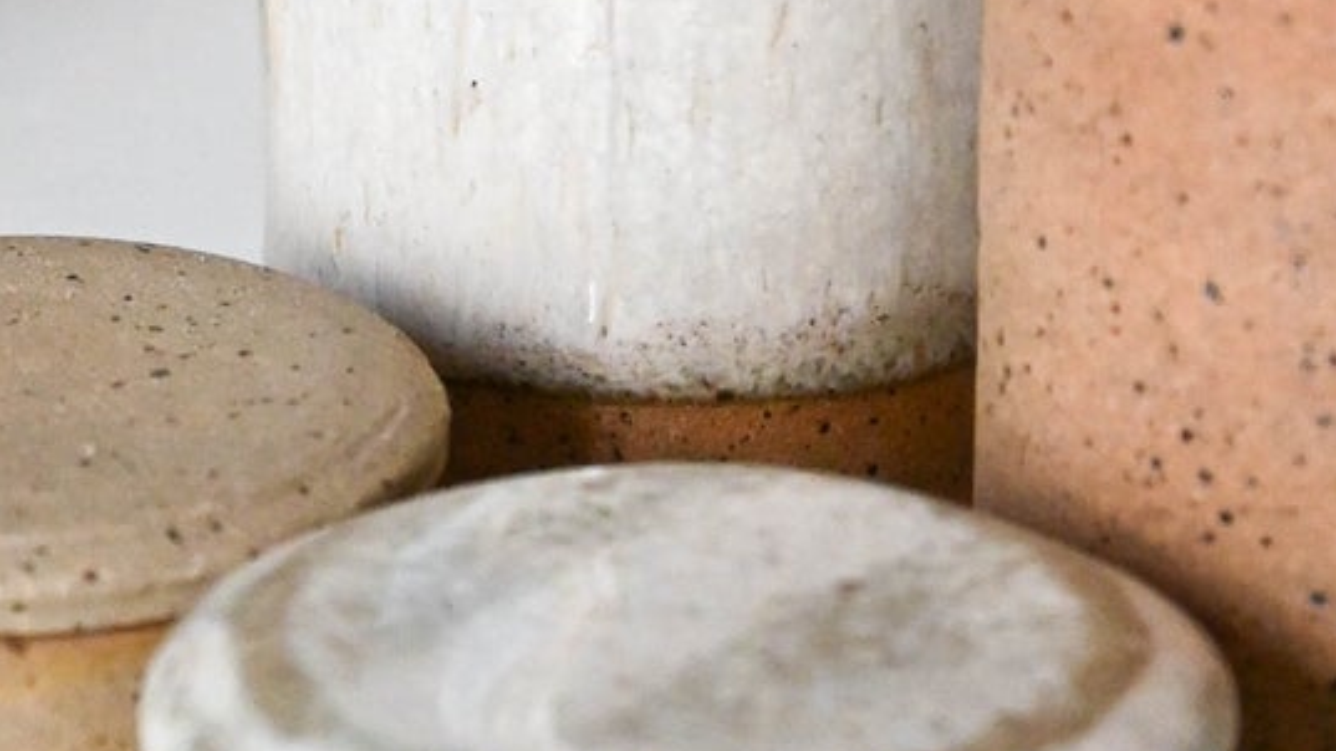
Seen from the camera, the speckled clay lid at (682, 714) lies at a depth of fifty-one centimetres.
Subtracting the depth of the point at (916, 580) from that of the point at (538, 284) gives eight centimetres.
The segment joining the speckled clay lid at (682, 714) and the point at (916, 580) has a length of three centimetres.
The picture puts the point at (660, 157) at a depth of sixty-one centimetres.
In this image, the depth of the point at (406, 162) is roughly sixty-two centimetres.
